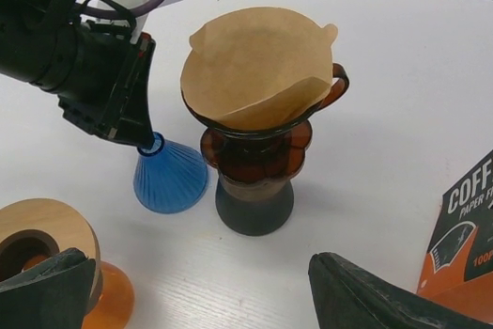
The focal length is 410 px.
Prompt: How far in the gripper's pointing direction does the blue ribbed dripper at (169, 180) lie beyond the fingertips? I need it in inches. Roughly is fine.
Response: Approx. 9 inches

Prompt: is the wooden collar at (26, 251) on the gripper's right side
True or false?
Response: False

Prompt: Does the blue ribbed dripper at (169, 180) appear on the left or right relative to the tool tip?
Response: Left

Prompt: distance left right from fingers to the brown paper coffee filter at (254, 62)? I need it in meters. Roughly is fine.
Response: Right 0.04 meters

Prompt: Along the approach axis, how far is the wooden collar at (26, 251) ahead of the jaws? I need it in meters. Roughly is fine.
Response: Approx. 0.11 meters

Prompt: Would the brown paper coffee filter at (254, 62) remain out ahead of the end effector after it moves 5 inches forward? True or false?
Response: True

